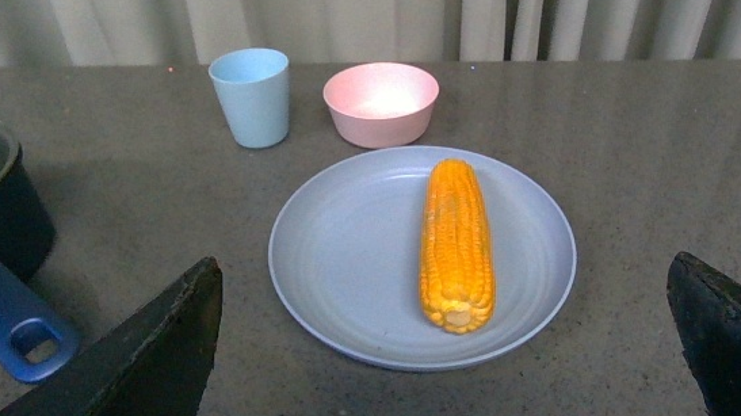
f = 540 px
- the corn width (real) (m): 0.05
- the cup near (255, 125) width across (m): 0.07
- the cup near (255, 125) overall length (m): 0.10
